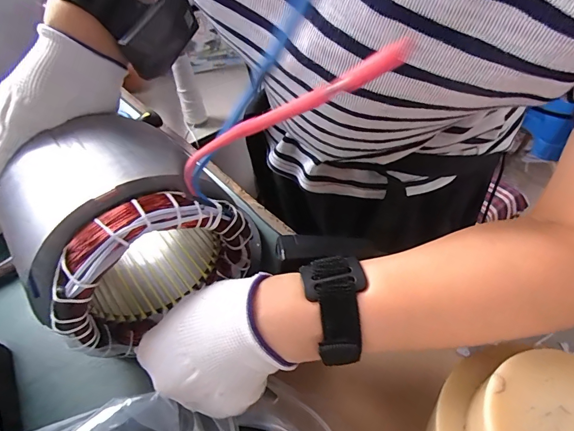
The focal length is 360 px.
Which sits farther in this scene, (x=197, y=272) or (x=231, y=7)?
(x=197, y=272)

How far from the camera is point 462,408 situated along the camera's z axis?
0.635 ft

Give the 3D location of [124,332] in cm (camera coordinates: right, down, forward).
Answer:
(-12.7, 9.3, 29.1)

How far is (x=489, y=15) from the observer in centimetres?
14.2

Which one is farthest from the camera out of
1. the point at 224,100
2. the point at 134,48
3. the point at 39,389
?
the point at 224,100

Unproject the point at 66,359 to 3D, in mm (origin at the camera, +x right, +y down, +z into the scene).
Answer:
(-199, 132, 337)

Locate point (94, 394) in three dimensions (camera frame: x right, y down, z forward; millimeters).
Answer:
(-167, 157, 321)

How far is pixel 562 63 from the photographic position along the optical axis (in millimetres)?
140

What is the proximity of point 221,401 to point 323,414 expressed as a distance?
7.3 centimetres

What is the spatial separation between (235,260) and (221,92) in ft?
2.25

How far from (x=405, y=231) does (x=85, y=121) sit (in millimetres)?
327

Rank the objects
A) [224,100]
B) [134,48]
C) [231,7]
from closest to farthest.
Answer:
[231,7], [134,48], [224,100]

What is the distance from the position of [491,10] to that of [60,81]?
0.926 feet

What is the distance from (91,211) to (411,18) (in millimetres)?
205

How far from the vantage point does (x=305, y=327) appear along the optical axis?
195 millimetres

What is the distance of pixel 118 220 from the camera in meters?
0.23

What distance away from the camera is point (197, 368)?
0.22 m

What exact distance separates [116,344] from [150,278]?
6.6cm

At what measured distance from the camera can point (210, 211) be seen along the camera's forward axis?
25.4 centimetres

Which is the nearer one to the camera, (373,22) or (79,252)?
(373,22)

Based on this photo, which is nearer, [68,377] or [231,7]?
[231,7]

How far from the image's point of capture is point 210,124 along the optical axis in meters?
0.90

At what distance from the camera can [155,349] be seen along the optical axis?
228mm
